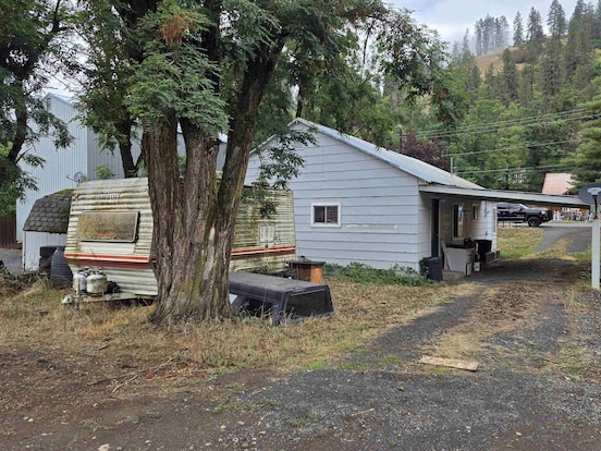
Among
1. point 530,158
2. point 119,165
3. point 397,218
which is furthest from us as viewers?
point 530,158

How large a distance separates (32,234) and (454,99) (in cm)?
1043

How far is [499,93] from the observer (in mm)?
65613

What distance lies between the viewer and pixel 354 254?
1224 cm

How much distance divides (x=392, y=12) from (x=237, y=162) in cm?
339

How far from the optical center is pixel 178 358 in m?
4.79

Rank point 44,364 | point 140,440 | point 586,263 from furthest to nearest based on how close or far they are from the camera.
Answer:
point 586,263
point 44,364
point 140,440

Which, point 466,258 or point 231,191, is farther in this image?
point 466,258

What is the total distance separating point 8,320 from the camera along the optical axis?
22.0 feet

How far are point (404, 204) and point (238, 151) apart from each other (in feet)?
19.5

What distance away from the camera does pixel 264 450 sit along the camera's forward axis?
113 inches

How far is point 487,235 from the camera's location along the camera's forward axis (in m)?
16.9

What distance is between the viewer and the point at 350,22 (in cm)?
707

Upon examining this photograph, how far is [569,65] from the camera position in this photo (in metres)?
63.1

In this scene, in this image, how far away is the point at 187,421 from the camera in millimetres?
3305

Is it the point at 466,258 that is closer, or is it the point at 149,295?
the point at 149,295

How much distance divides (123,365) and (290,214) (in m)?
5.63

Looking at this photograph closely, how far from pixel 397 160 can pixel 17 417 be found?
10.8 m

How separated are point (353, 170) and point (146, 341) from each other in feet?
26.3

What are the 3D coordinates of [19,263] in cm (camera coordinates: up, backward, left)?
(-125, -1500, 938)

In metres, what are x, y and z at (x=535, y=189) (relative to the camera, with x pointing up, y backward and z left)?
(3.56, -42.39, -22.89)

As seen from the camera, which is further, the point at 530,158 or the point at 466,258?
the point at 530,158

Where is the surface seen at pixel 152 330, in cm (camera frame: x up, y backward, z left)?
(-138, -586, 193)
